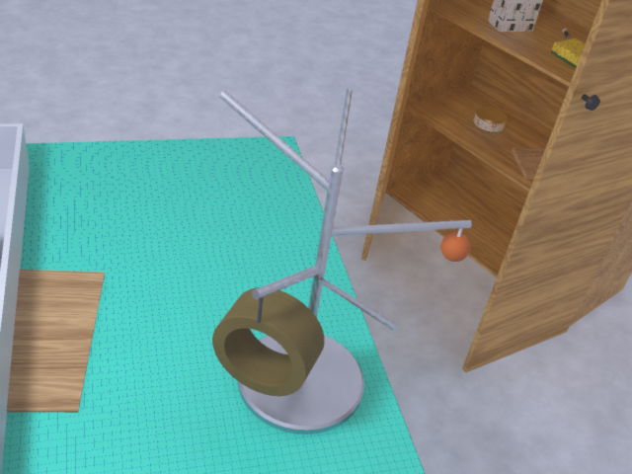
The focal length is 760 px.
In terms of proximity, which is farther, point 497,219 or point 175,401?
point 497,219

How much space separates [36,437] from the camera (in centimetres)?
77.6

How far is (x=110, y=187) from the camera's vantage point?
1104 mm

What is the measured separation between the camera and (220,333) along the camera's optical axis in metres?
0.751

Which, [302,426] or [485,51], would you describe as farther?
[485,51]

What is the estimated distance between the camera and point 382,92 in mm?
2769

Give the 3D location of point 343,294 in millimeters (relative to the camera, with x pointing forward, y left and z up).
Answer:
(723, -26, -55)

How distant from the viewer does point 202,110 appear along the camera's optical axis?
2.523m

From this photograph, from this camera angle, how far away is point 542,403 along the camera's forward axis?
1739 mm

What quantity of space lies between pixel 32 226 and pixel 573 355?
136.1 cm

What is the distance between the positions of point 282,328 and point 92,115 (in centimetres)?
189.3

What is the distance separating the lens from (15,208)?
3.092ft

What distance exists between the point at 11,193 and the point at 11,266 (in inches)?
4.54

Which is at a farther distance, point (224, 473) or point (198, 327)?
point (198, 327)

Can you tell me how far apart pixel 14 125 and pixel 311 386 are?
0.570 meters

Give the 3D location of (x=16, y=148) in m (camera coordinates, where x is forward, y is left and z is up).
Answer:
(1.022, 0.405, 0.119)

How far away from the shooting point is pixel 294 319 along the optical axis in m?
0.732

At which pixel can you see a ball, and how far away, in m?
(455,247), 0.763 m
